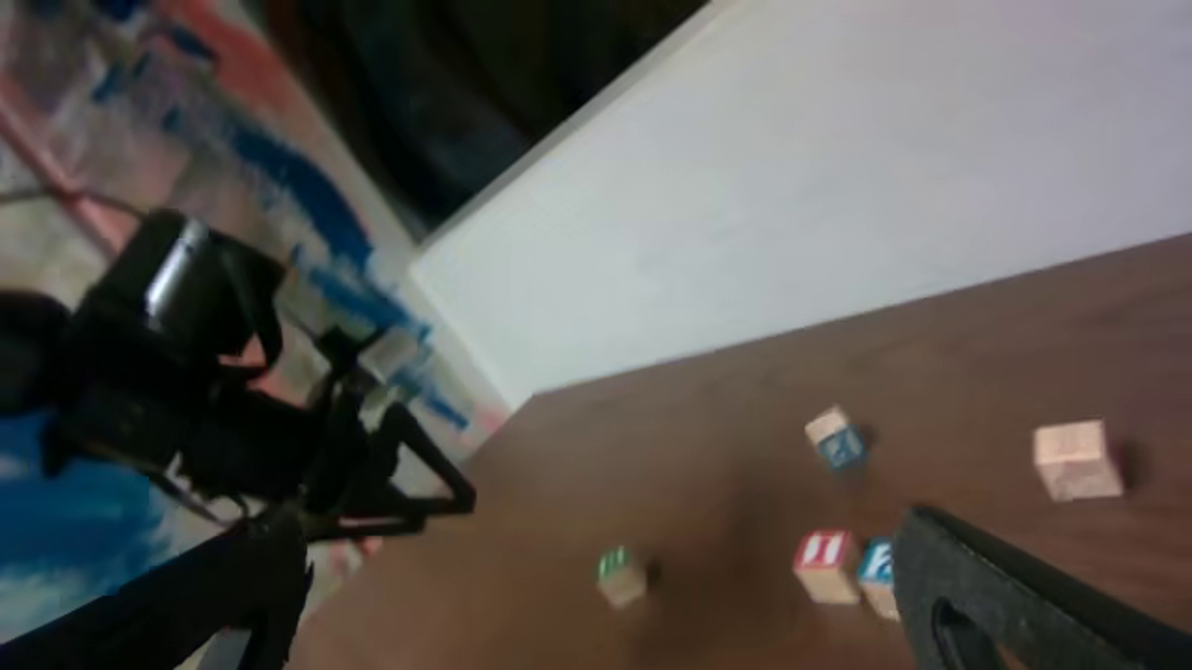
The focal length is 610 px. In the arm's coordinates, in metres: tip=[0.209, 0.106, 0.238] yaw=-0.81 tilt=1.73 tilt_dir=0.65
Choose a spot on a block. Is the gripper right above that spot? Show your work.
Block: at (1073, 462)
Spot straight below the gripper: below the image
Offset right in the image: about 0.160 m
Offset up in the image: about 0.214 m
Image right, in the arm's axes = (cos(yaw), sin(yaw)) = (cos(-0.81), sin(-0.81)) = (0.689, -0.724)
Image up, in the arm's axes = (-sin(yaw), cos(yaw)) = (0.724, 0.689)
Move = offset right * image right + offset up * image up = 0.160 * (0.689, -0.724) + 0.214 * (0.724, 0.689) = (0.265, 0.032) m
Target = tip + move = (0.209, 0.106) + (0.265, 0.032) = (0.474, 0.138) m
Length of the move = sqrt(0.265^2 + 0.032^2) = 0.267 m
Lined up (within 0.02 m)? 0.267 >= 0.02, so no
